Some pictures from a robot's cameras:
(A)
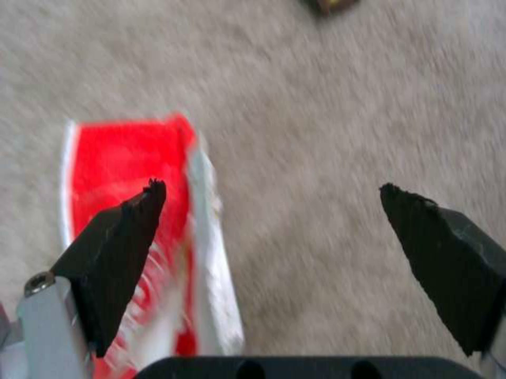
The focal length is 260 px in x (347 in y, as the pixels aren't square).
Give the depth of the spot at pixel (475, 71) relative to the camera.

9.7 inches

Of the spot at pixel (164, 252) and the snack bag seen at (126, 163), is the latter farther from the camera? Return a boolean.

true

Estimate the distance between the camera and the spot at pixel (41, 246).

5.8 inches

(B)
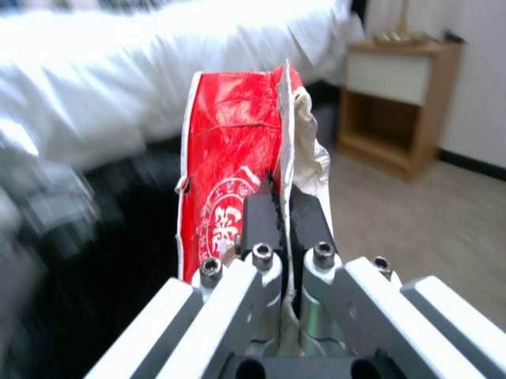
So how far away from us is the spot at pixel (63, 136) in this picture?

26.1 inches

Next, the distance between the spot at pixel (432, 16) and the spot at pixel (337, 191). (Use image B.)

31.0 inches

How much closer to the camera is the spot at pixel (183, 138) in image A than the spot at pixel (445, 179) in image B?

41.9 inches

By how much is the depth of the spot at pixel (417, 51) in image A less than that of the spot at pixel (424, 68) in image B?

30.8 inches

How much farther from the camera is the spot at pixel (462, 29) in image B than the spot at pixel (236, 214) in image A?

38.2 inches

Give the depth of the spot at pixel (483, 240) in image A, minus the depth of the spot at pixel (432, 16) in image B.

-44.5 inches

